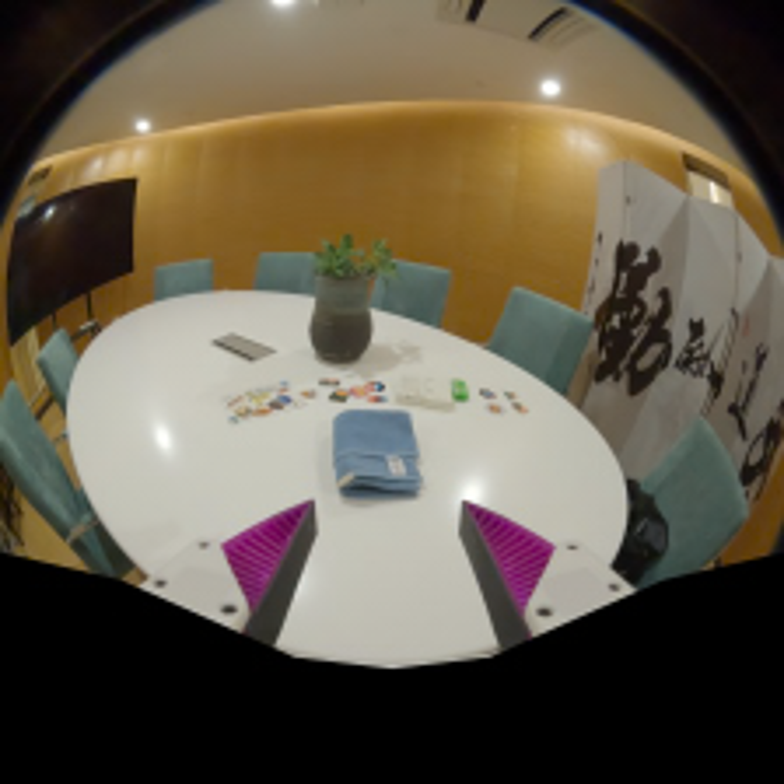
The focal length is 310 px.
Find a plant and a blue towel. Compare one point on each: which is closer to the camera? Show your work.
Plant: at (344, 260), depth ≈ 80.3 cm
Blue towel: at (376, 453), depth ≈ 58.4 cm
Compare the depths: 58.4 < 80.3
Closer to the camera: blue towel
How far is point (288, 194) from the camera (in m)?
2.783
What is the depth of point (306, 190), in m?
2.762
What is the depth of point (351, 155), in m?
2.501
